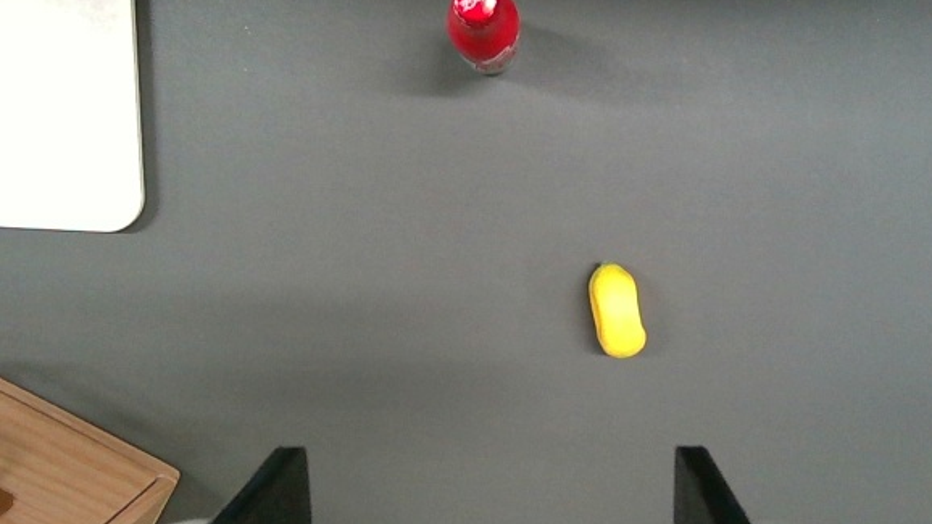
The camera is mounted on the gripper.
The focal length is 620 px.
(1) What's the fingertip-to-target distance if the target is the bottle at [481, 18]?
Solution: The Euclidean distance from the gripper fingertips to the bottle at [481, 18] is 29 cm.
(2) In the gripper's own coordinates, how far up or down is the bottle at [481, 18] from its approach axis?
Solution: The TCP, moving up or down in the tool frame to center on the bottle at [481, 18], needs to go 16 cm up.
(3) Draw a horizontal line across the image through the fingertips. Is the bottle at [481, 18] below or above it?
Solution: The bottle at [481, 18] appears above the fingertips in the image.
